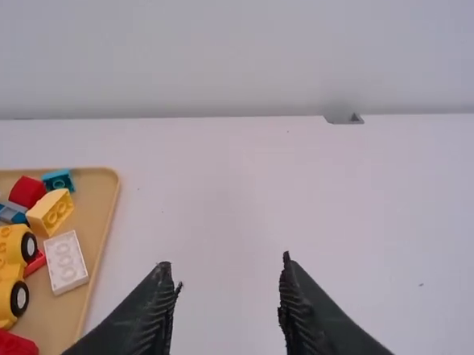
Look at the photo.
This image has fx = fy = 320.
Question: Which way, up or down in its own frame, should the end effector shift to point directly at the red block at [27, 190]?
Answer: down

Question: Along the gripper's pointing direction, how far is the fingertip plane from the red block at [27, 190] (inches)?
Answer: 9.6

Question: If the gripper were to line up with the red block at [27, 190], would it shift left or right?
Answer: left

